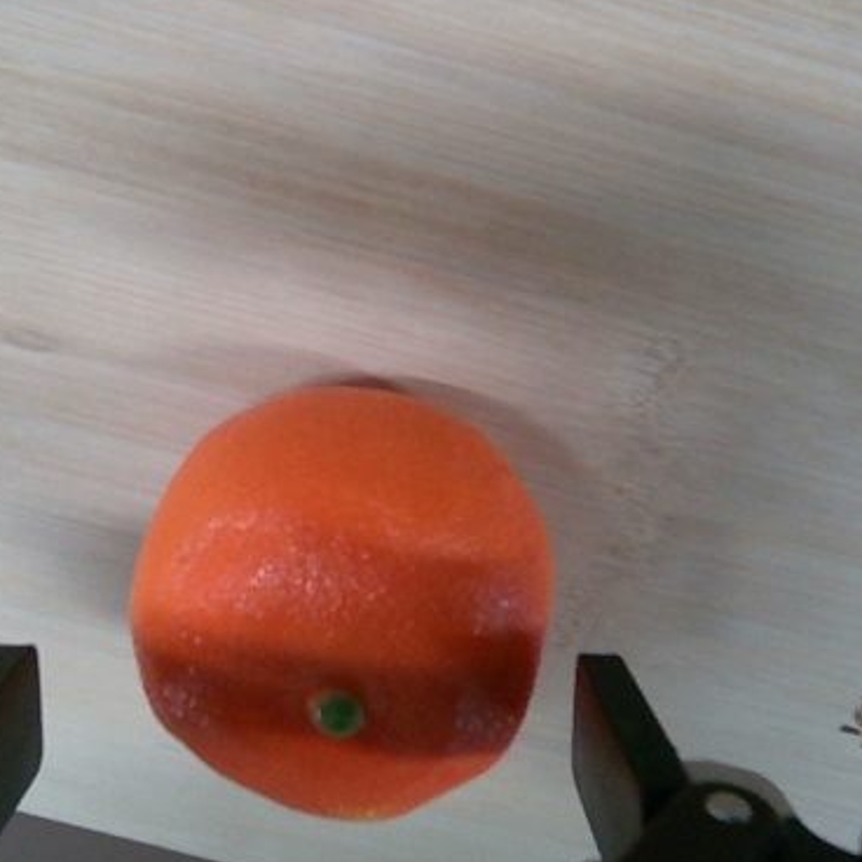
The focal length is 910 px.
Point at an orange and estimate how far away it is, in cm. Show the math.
Position in the image: (340, 600)
Endpoints: (290, 804), (394, 391)
Apparent size = √((394 − 290)² + (804 − 391)²) = 426 px
Real size ≈ 7.1 cm
Depth = focal length × real size ÷ apparent size = 910 × 7.1 ÷ 426 = 15.2 cm
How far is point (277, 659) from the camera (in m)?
0.139
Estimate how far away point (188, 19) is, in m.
0.158
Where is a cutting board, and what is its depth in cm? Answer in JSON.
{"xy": [272, 90], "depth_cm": 16.2}
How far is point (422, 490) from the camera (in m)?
0.144
